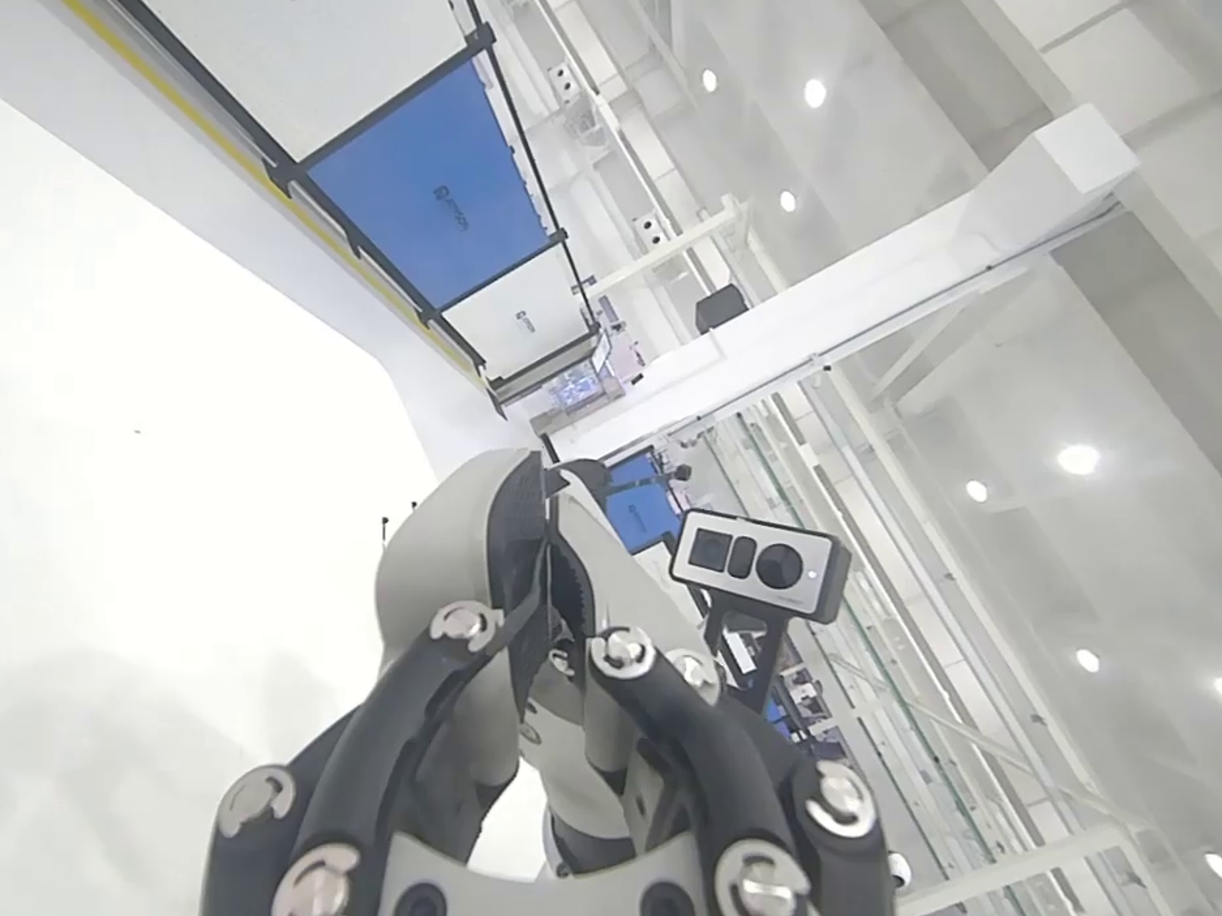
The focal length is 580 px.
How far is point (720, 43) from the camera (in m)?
4.193
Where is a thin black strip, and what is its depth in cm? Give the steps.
Position in the image: (481, 38)
Endpoints: (305, 170), (492, 31)
Size in the image = √((492 − 305)² + (170 − 31)²) = 233 px
Actual size ≈ 73.7 cm
Depth = focal length × actual size / size in the image = 580 × 73.7 / 233 = 183.5 cm
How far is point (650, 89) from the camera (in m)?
4.828
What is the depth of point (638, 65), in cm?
483.4
